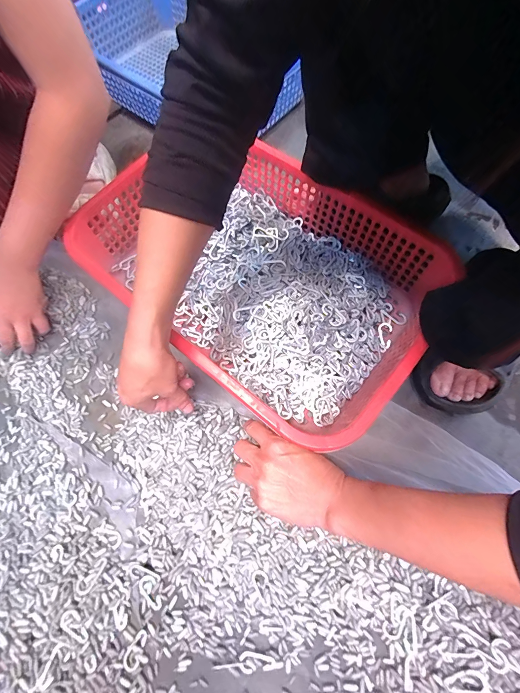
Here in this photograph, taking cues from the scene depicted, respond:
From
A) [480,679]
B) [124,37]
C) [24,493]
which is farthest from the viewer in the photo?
[124,37]

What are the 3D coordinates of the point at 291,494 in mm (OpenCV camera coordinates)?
(29, 134, 286)

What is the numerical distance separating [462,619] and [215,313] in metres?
0.434

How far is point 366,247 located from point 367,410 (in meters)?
0.256

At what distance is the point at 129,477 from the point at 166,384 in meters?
0.168

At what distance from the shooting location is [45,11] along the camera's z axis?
28.8 cm

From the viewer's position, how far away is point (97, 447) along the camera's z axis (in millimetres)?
419

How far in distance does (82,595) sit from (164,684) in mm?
124

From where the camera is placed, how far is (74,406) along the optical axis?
0.440 metres

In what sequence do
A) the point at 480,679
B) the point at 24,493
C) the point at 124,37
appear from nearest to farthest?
1. the point at 480,679
2. the point at 24,493
3. the point at 124,37

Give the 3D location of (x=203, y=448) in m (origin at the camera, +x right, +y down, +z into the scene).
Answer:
(-0.065, 0.118, 0.366)

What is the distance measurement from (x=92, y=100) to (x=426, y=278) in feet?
1.471

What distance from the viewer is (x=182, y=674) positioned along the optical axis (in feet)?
1.080

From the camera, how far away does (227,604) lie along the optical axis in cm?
34.2

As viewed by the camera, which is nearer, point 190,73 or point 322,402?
point 190,73

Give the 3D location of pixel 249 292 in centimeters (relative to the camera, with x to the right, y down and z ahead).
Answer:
(-1.4, -7.5, 44.0)

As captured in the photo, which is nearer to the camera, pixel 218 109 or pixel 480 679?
pixel 218 109

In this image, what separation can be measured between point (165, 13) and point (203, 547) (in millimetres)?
1044

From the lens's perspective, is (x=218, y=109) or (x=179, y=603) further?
(x=179, y=603)

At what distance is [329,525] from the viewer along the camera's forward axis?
0.268 m

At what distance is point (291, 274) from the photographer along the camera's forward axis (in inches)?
18.19

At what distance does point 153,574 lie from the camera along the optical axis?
360 millimetres

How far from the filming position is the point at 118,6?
651 mm
